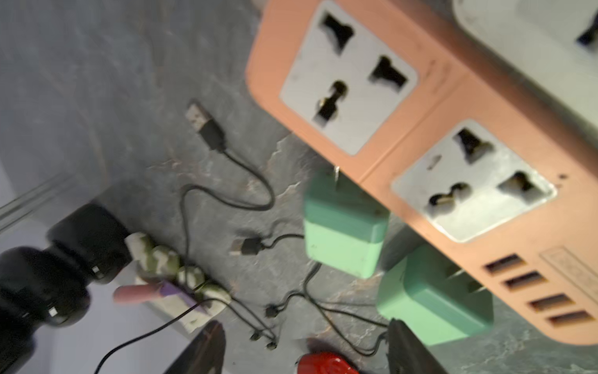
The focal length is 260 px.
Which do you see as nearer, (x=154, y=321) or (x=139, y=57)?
(x=139, y=57)

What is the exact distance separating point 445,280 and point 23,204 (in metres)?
0.726

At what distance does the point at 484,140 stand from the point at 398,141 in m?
0.023

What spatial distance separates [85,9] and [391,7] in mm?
181

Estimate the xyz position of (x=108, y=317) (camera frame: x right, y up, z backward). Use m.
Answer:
(-0.405, -0.260, -0.565)

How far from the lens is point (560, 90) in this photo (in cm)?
6.0

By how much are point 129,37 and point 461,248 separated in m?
0.195

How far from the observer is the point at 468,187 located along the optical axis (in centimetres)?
8.6

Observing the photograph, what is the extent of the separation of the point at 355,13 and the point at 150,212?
27.7 cm

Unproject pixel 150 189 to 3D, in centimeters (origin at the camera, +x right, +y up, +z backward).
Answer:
(-13.8, -0.2, -24.8)

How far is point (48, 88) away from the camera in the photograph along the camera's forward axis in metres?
0.225

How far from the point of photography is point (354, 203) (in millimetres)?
123

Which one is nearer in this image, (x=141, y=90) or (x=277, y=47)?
(x=277, y=47)

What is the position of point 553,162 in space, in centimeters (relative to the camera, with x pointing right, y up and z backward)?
(6.8, 0.6, -6.9)

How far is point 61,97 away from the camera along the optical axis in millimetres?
223

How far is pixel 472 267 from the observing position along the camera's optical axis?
100 mm

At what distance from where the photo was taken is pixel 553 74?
5.9 cm

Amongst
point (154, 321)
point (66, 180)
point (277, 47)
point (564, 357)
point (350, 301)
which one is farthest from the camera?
point (154, 321)

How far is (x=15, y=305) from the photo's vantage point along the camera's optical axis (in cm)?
27.0

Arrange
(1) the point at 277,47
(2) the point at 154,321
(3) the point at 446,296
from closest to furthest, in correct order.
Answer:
(1) the point at 277,47 → (3) the point at 446,296 → (2) the point at 154,321

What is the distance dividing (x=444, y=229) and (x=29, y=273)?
1.256 ft

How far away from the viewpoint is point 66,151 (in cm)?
28.1

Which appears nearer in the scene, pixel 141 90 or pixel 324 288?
pixel 141 90
